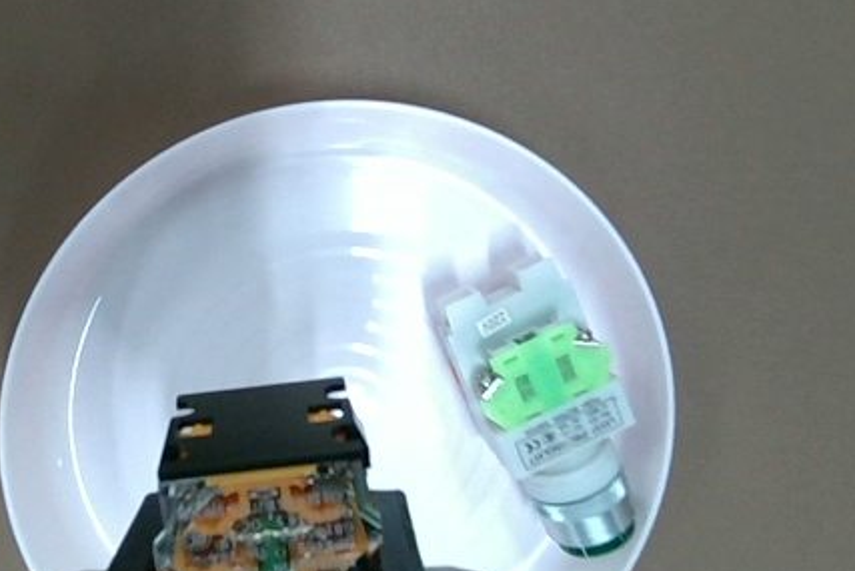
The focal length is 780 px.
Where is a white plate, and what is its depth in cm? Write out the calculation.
Pixel: (283, 247)
Edge pixels: (18, 327), (671, 376)
Span in pixels = √((671 − 18)² + (376 − 327)²) = 655 px
Physical span ≈ 17.7 cm
Depth = focal length × physical span / span in pixels = 780 × 17.7 / 655 = 21.1 cm
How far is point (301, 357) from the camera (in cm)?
22.2
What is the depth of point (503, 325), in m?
0.207
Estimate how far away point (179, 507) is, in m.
0.123
